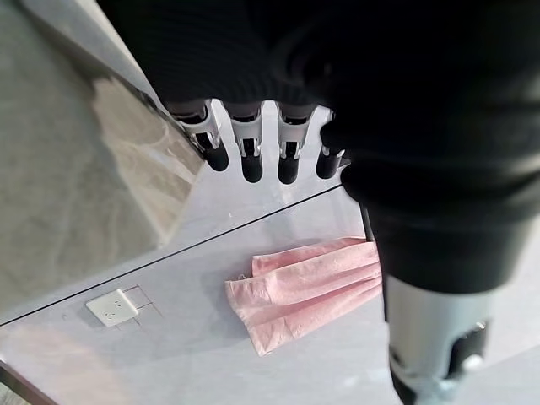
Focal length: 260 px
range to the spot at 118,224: 97 millimetres
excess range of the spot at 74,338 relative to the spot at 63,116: 616 millimetres
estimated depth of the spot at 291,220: 595 millimetres
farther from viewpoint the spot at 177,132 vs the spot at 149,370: The spot at 149,370
